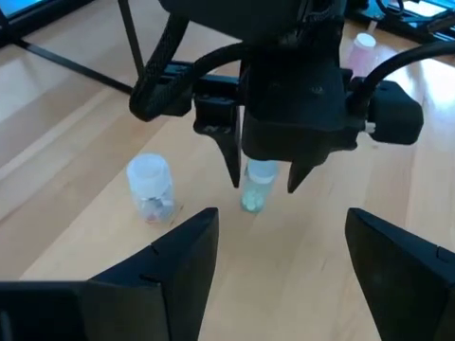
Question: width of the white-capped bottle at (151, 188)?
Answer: 33 mm, roughly.

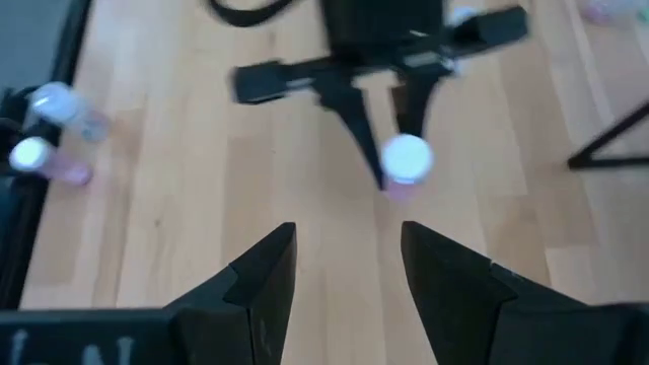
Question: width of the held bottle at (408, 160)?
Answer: 27 mm, roughly.

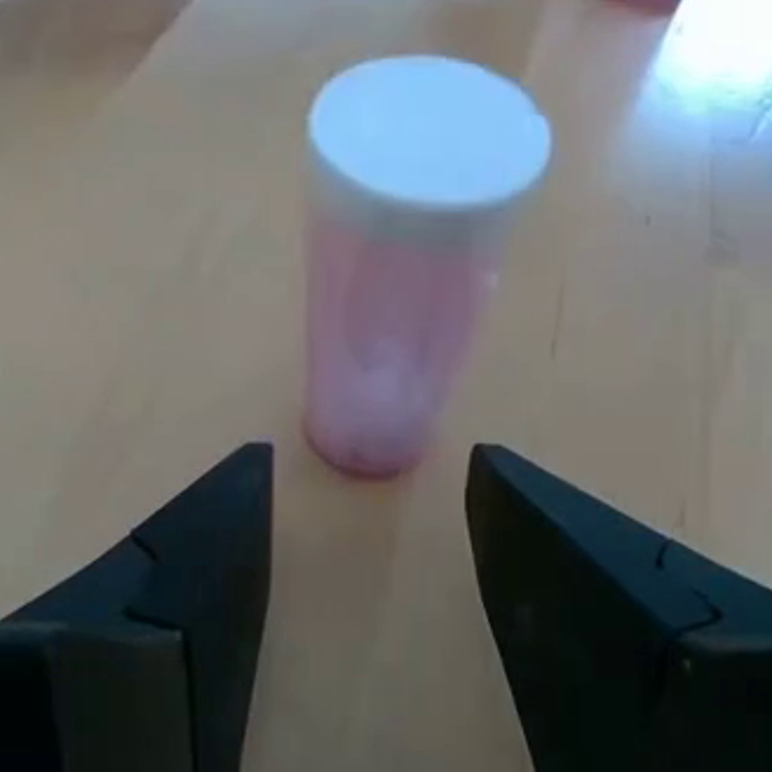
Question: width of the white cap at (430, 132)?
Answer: 26 mm, roughly.

